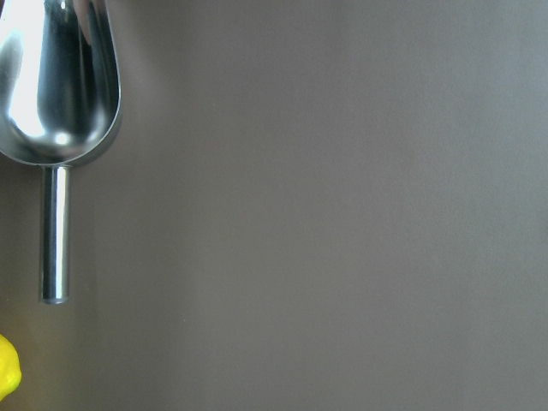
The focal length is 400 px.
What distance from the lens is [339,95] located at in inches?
13.07

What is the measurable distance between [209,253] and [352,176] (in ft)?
0.453

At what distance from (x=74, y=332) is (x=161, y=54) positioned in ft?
0.805

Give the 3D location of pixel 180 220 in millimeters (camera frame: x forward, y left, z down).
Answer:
(334, 80, 14)

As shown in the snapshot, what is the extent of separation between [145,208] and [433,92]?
0.262 meters

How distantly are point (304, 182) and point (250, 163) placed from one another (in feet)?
0.159

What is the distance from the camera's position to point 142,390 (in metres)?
0.344

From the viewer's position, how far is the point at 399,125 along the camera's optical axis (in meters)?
0.336

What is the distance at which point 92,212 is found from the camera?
331mm

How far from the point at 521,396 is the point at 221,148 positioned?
35.0 centimetres

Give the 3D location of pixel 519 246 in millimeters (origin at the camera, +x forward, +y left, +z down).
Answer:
(348, -215, 37)

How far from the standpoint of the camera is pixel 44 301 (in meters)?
0.279

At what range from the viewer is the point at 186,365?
1.127ft

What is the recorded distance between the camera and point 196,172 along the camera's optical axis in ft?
1.089

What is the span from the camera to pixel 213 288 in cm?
34.0

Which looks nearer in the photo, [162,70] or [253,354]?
[162,70]

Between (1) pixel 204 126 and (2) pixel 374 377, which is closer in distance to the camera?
(1) pixel 204 126

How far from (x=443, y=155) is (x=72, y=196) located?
31.5cm

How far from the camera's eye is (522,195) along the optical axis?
345 mm

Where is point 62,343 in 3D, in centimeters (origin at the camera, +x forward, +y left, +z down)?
(33.8, 18.2, 11.9)
